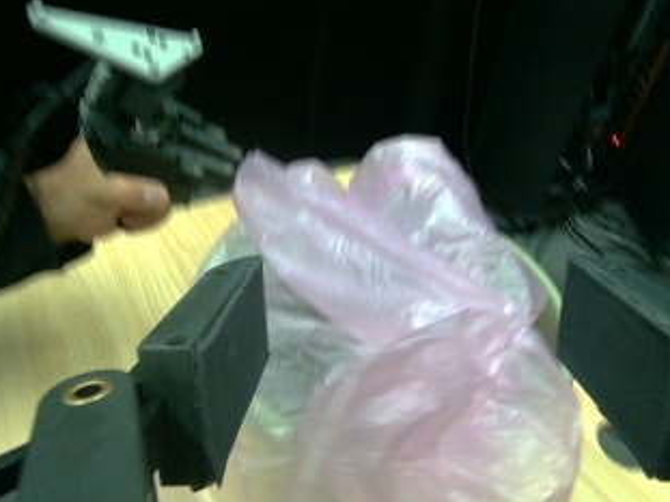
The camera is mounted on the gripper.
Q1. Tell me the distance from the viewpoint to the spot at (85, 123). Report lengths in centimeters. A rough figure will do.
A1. 32 cm

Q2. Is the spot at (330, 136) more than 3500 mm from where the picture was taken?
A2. No

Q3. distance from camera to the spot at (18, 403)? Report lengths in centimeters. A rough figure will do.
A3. 42 cm

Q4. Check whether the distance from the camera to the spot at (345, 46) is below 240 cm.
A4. Yes

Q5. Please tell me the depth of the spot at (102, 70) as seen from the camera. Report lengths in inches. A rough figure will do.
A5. 11 in

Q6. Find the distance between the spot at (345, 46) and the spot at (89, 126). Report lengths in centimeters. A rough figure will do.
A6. 132 cm

